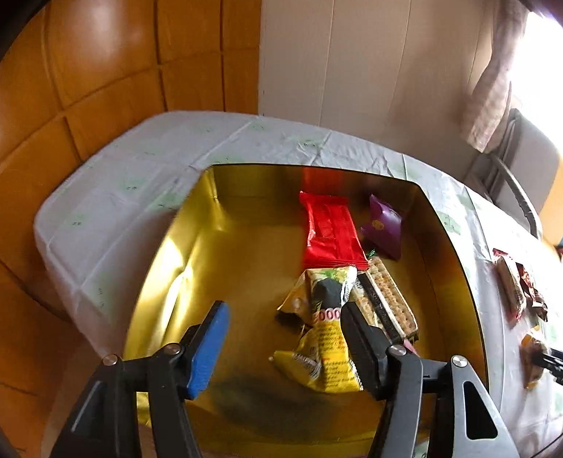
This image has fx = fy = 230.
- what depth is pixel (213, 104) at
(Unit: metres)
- Pixel (213, 104) sits about 0.915 m away.
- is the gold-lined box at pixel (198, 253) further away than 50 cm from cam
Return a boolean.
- false
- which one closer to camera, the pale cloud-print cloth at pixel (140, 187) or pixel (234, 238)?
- The closer one is pixel (234, 238).
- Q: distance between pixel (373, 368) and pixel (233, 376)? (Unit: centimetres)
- Straight line: 12.8 cm.
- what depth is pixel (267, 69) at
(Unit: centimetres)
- Roughly 111.4 cm from the viewpoint.
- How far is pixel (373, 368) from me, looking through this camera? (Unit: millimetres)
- Close to 63 mm.
